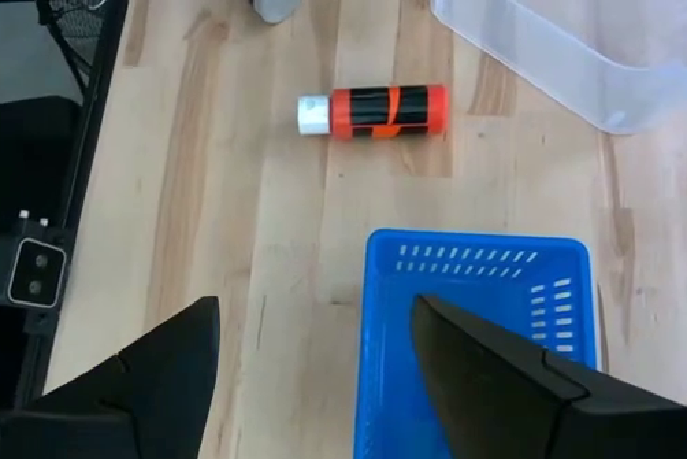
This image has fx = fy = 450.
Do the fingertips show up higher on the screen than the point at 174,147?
No.
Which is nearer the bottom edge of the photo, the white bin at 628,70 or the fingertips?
The fingertips.
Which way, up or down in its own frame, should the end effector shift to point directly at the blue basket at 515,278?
Down.
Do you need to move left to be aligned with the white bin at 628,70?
No.
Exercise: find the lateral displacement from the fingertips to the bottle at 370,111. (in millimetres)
46 millimetres to the right.
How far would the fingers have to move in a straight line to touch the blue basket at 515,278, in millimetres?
212 millimetres.
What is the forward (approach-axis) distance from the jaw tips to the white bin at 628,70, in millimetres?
180 millimetres.
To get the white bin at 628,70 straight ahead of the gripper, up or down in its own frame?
Up.
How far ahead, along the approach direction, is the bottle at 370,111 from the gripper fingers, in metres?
0.211 metres.
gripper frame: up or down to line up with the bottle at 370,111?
Up.
